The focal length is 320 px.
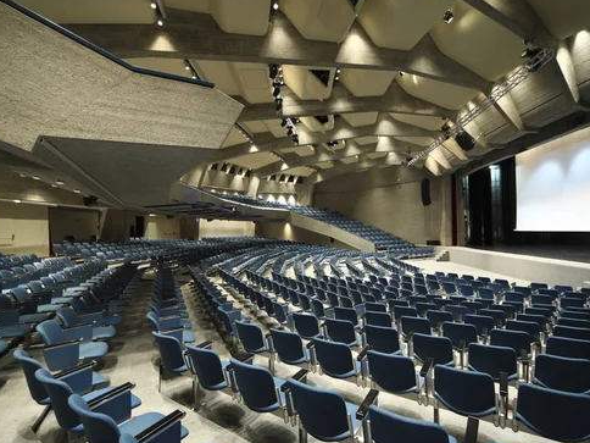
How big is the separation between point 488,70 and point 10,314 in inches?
500

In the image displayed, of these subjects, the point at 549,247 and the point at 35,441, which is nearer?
the point at 35,441

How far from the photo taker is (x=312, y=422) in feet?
7.69

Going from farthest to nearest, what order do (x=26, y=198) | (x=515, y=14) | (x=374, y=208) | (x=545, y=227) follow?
(x=374, y=208)
(x=26, y=198)
(x=545, y=227)
(x=515, y=14)

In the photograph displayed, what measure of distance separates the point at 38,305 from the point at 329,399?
6.32 metres

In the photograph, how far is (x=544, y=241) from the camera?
20.2 m

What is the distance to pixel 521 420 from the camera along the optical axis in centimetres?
233

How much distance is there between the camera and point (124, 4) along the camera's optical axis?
7678mm

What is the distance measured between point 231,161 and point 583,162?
22.0m

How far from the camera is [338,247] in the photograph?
91.8 feet

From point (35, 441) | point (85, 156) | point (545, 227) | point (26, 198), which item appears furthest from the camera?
point (26, 198)

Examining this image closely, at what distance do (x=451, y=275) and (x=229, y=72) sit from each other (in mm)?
10757

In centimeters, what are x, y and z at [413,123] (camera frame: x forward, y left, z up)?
(1616, -626, 509)

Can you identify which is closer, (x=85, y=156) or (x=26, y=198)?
(x=85, y=156)

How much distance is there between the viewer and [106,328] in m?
4.81

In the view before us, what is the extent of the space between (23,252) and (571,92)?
25.5 meters

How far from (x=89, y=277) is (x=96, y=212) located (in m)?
17.4

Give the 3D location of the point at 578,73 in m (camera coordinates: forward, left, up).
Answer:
(8.03, -7.61, 3.95)

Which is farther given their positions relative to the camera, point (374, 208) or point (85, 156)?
point (374, 208)

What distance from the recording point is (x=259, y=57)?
28.1ft

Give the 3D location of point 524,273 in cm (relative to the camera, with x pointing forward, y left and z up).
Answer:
(1147, -872, -199)

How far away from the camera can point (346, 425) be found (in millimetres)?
2260

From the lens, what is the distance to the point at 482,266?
14642mm
